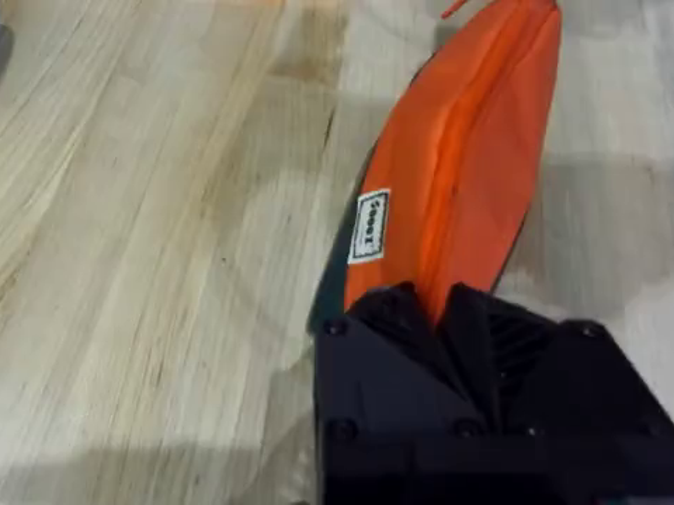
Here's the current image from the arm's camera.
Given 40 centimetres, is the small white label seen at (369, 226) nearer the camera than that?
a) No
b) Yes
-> b
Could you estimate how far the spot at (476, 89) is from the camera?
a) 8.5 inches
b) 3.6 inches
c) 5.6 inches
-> a
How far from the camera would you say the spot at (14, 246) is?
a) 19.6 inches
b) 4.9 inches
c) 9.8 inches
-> c
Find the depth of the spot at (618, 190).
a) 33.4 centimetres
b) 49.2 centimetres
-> a
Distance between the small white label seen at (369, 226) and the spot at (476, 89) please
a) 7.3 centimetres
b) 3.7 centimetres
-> a
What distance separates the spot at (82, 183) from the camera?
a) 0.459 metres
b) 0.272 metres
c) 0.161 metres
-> b
